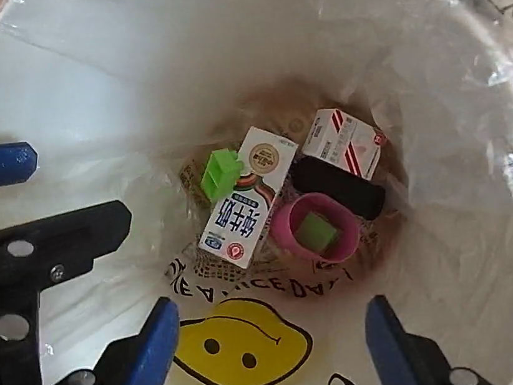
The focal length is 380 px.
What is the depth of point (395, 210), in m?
0.304
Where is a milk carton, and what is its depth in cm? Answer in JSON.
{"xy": [246, 203], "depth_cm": 33.3}
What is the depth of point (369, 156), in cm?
30.5
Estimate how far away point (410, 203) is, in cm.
26.9
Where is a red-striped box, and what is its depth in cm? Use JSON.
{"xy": [346, 144], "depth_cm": 30.5}
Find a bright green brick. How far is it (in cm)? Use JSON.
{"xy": [219, 173], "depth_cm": 31.1}
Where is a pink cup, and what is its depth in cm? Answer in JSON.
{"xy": [284, 228], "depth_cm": 32.7}
